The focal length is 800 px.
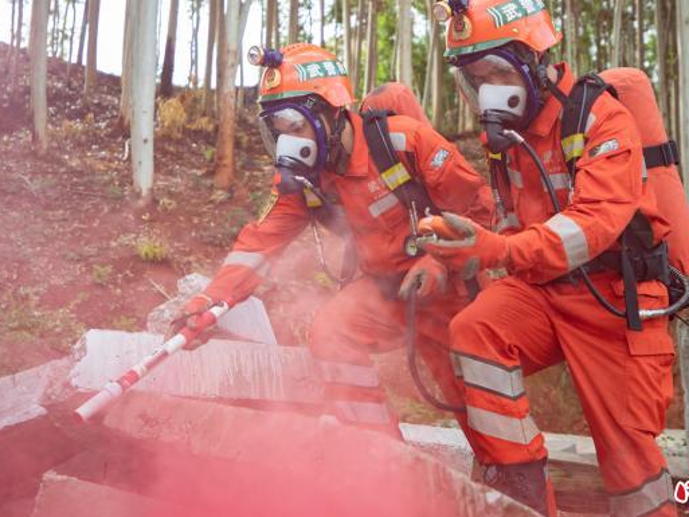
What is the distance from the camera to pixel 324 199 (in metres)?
4.21

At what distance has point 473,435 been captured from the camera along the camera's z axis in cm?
344

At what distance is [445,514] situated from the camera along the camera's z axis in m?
2.16

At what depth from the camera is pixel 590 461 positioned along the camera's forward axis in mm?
4324

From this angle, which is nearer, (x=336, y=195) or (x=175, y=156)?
(x=336, y=195)

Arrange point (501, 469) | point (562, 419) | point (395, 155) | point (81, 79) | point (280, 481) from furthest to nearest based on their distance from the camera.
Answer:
point (81, 79) → point (562, 419) → point (395, 155) → point (501, 469) → point (280, 481)

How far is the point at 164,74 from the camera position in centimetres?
1762

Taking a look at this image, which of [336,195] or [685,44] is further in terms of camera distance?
[685,44]

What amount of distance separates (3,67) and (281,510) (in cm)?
2214

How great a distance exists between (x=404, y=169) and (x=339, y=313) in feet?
2.73

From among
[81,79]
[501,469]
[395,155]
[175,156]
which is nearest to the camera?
[501,469]

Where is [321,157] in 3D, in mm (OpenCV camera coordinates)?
(-115, -509, 4033)

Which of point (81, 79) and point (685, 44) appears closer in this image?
point (685, 44)

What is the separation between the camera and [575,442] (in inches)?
207

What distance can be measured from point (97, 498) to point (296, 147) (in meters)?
1.85

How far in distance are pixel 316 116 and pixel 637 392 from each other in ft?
6.73

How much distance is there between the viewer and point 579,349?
318cm

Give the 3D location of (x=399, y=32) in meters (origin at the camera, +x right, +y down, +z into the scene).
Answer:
(0.98, -4.01, 14.09)

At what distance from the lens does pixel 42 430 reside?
370 centimetres

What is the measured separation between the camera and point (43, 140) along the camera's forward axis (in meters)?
11.6

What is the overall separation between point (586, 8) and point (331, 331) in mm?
26508

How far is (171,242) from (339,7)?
2126 centimetres

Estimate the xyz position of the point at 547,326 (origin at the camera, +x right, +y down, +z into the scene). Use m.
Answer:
(0.84, 0.28, 3.28)
